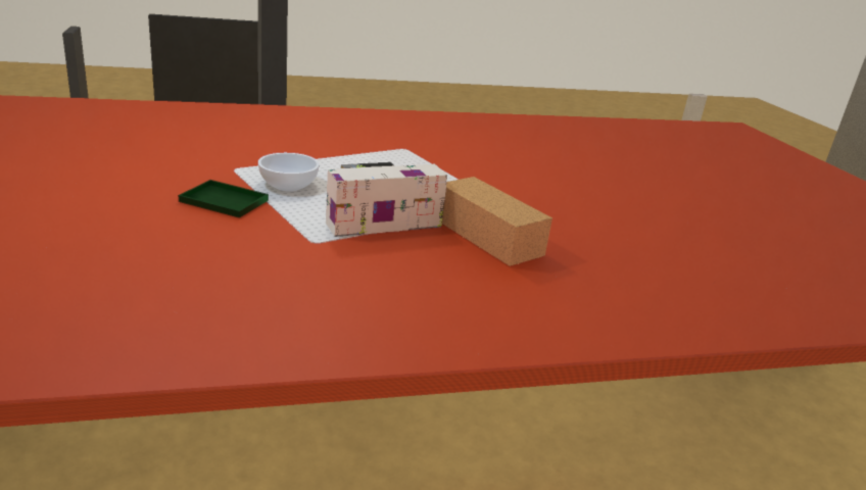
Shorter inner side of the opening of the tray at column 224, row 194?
roughly 70 millimetres
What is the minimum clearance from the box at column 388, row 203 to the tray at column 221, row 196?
roughly 107 millimetres
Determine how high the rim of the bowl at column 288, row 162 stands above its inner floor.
roughly 34 millimetres
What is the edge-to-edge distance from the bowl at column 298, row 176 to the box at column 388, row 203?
roughly 98 millimetres
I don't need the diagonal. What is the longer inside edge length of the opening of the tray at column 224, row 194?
roughly 96 millimetres
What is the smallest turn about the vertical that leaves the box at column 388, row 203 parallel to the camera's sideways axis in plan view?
roughly 24°
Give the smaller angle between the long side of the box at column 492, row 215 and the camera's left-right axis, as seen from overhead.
roughly 53°
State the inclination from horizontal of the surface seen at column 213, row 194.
roughly 0°
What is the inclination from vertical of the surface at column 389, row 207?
roughly 0°
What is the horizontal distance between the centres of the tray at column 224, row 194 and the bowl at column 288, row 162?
roughly 112 millimetres
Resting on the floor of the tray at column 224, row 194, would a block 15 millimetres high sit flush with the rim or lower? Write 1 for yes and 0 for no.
0
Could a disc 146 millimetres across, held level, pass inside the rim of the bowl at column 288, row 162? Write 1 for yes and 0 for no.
0
